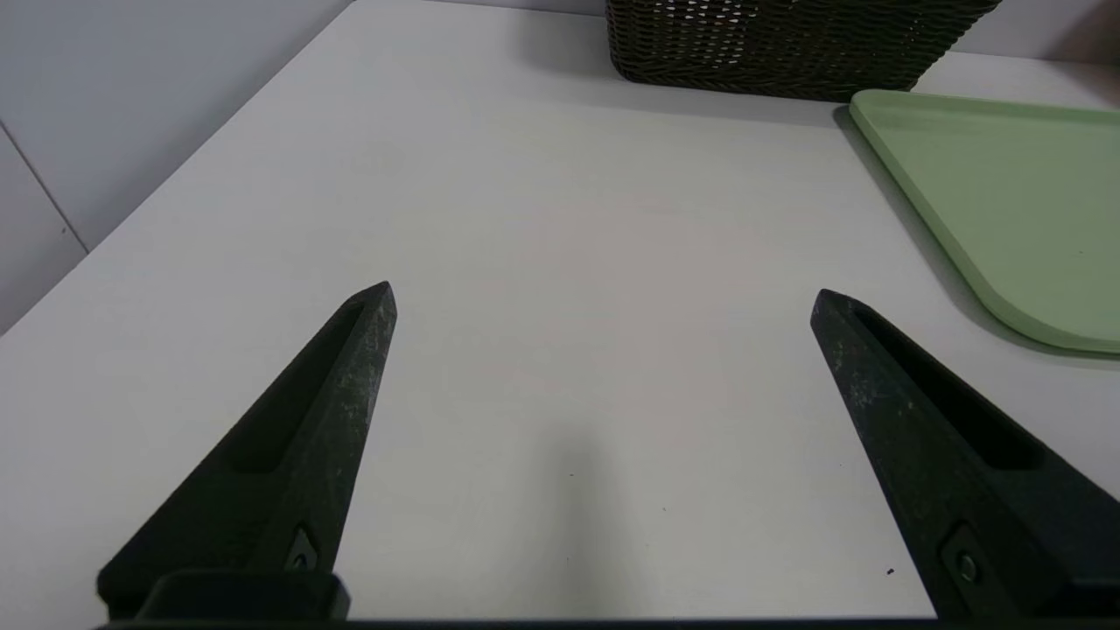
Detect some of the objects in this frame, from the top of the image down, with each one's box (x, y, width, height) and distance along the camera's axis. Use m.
dark brown wicker basket: [607, 0, 392, 102], 0.408 m
green tray: [850, 90, 270, 263], 0.351 m

